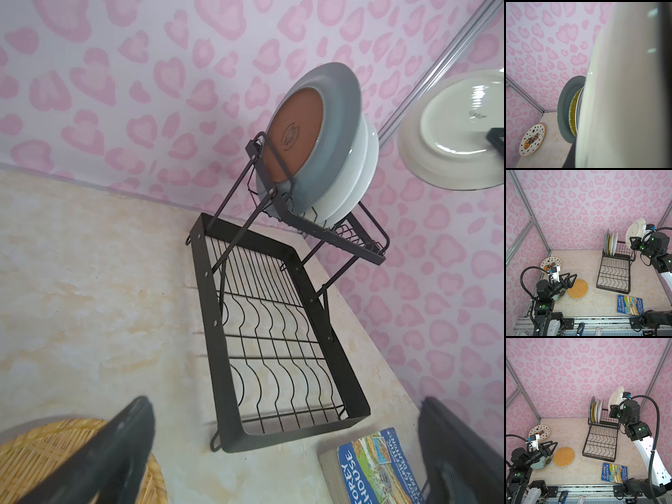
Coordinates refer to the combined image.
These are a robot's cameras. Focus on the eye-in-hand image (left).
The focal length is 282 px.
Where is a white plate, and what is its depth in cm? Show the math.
Location: (475, 126)
Opposite edges: (465, 73), (501, 184)
Apparent size = √((501 − 465)² + (184 − 73)²) = 117 px
Actual size ≈ 16.6 cm
Depth = focal length × actual size / apparent size = 282 × 16.6 / 117 = 40.0 cm
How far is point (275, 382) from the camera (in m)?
0.481
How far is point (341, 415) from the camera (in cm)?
53.0
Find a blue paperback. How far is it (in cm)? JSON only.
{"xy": [371, 467], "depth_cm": 47.1}
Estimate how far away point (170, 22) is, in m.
0.463
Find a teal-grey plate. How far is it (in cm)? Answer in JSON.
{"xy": [340, 114], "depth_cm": 35.6}
